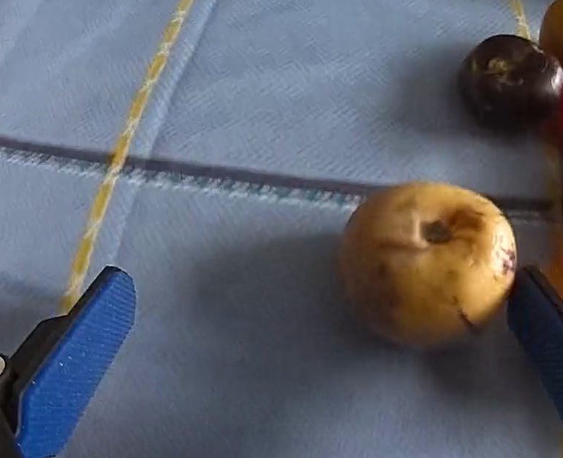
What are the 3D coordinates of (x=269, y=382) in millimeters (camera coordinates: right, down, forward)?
(-4, 44, 124)

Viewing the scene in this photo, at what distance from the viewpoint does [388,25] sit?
17.5cm

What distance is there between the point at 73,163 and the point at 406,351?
5.08 inches

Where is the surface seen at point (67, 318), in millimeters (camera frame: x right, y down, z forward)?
(-46, 21, 90)

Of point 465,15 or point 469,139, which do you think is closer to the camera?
point 469,139

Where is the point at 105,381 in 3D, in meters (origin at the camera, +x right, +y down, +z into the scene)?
(-0.053, 0.047, 0.124)

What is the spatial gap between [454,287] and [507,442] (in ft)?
0.190

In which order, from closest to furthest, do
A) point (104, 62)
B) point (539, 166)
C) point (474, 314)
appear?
point (474, 314), point (539, 166), point (104, 62)

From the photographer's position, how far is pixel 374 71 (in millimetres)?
165

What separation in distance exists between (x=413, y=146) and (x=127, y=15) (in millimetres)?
140

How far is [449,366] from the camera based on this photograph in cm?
12.1

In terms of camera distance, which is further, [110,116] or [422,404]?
[110,116]

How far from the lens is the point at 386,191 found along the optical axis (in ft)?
0.378

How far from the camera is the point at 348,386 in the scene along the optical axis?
4.80 inches

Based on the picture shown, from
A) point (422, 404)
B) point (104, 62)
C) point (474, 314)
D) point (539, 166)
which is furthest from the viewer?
point (104, 62)

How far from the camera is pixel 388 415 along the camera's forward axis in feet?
0.385

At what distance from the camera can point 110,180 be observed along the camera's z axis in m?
0.151

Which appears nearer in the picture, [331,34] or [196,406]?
[196,406]

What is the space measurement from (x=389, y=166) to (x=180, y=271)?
0.077m

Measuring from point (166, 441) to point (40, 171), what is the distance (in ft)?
0.341

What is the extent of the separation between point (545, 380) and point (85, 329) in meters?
0.101

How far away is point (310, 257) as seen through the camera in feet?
0.454

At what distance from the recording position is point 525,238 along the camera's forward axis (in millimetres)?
136
